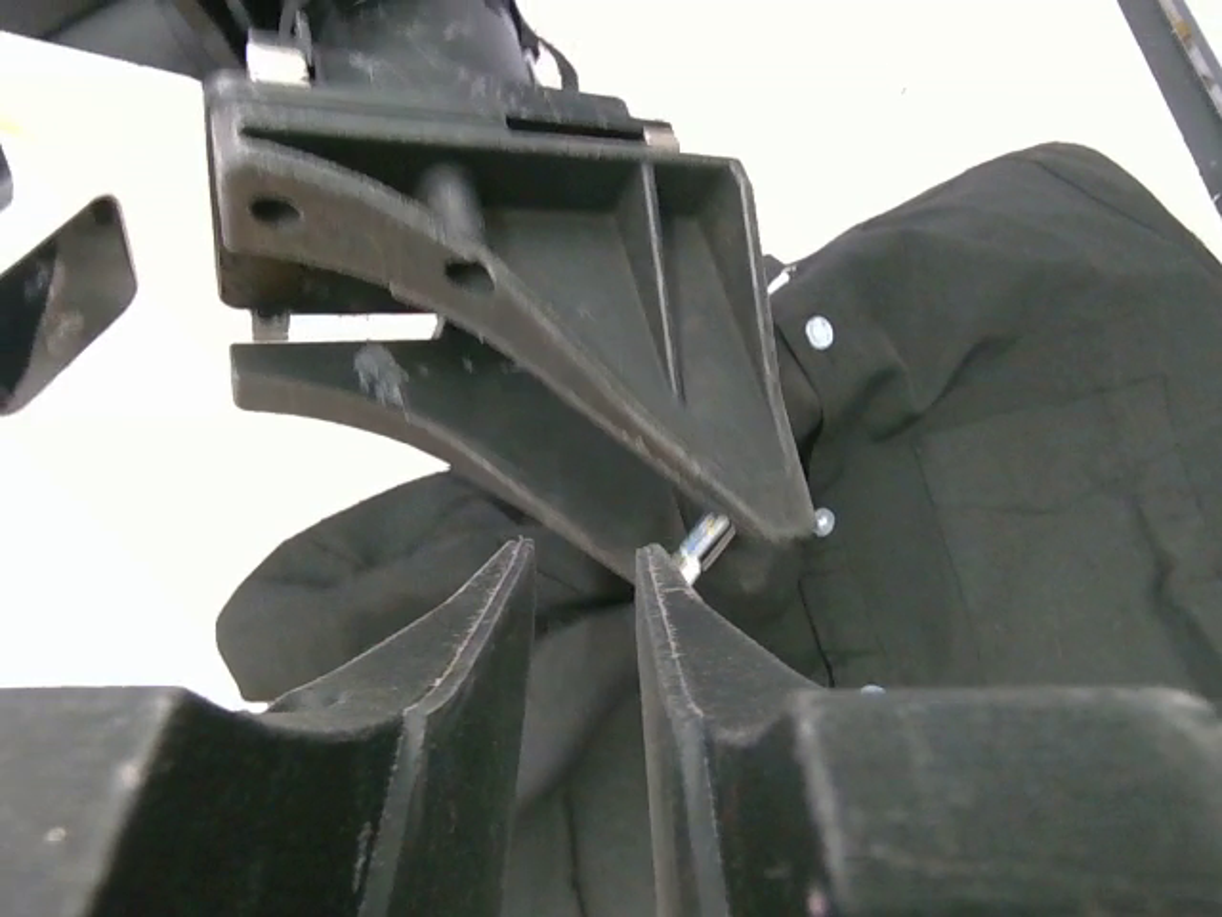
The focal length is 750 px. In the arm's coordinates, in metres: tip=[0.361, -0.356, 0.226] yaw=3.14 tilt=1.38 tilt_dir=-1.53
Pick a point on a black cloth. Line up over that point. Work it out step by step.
Black cloth: pixel (1007, 421)
Where the gripper would land: (714, 728)
Error right in the picture ≈ 0.139 m
Error up in the picture ≈ 0.118 m
Picture right, in the arm's axes = (cos(yaw), sin(yaw)) = (cos(3.14), sin(3.14)) = (-1.000, 0.002)
Picture up, in the arm's axes = (-sin(yaw), cos(yaw)) = (-0.002, -1.000)
Move = error right × picture right + error up × picture up = 0.139 × (-1.000, 0.002) + 0.118 × (-0.002, -1.000) = (-0.139, -0.118) m
New position = tip + move = (0.361, -0.356) + (-0.139, -0.118) = (0.222, -0.474) m
Distance to move = √((-0.139)² + (-0.118)²) = 0.182 m
Lined up already (within 0.02 m)? 0.182 ≥ 0.02, so no
